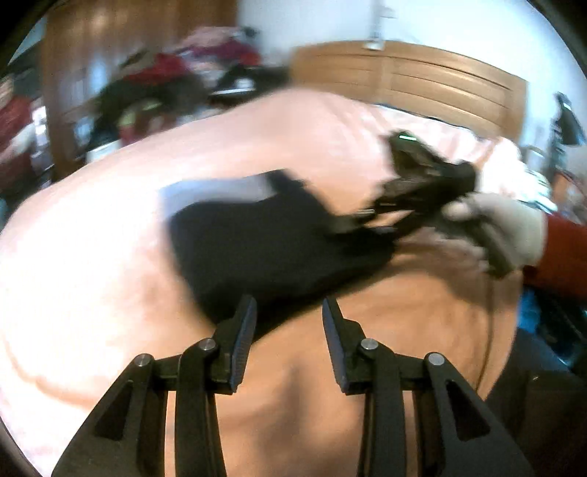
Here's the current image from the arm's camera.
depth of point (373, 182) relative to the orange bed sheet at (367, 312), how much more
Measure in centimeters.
20.6 cm, approximately.

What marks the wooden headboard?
It has horizontal lines between its panels.

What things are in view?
A bed with a peach sheet and wooden headboard, a dark folded cloth, piled clothes, black gripper fingers and another gripper held by a person.

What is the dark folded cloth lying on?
A peach-coloured bed sheet

